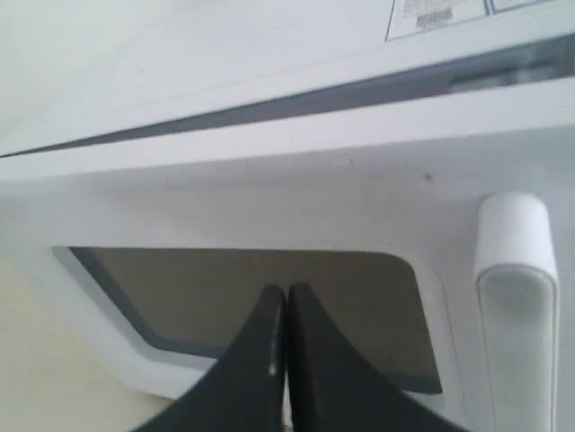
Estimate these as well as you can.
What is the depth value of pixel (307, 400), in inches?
The camera is 2.7 in from pixel (307, 400).
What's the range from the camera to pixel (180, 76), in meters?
Its depth is about 0.300 m.
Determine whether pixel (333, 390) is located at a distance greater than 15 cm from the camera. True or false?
False
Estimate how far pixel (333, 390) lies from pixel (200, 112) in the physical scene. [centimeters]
Around 18.2 cm.
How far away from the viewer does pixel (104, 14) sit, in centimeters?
I'd estimate 55.0 cm.
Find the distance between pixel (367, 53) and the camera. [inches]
Pixel (367, 53) sits about 8.4 in away.
